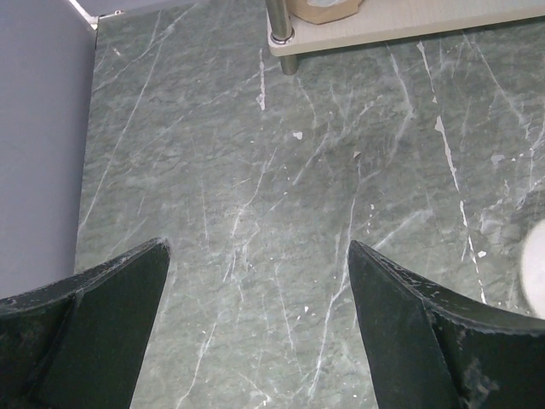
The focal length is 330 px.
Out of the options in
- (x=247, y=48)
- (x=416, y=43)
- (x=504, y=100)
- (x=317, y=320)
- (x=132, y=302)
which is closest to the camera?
(x=132, y=302)

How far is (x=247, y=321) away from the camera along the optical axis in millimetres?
393

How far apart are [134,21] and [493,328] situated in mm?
659

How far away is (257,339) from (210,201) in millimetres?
182

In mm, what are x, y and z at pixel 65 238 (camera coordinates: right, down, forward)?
(-288, 44, 461)

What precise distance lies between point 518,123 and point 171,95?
46.6 centimetres

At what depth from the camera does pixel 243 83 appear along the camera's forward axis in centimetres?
48.4

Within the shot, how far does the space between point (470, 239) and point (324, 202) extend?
0.556 feet

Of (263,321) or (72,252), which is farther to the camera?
(72,252)

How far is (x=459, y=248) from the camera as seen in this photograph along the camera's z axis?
1.226 feet

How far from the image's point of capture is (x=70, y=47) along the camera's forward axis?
1.740 feet

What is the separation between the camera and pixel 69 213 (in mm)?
476

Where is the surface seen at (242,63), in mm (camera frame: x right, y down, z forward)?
(-44, -213, 494)

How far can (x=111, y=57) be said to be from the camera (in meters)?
0.55

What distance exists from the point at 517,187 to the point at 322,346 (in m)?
0.29

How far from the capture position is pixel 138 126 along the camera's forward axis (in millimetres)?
497

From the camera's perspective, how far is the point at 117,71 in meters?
0.53

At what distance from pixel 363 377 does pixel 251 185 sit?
0.851 ft

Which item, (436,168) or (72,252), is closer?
(436,168)

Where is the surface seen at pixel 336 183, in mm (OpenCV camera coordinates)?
(82, -29, 419)

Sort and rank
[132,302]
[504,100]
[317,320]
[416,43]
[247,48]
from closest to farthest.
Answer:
[132,302] < [317,320] < [504,100] < [416,43] < [247,48]

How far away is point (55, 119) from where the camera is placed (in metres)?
0.48
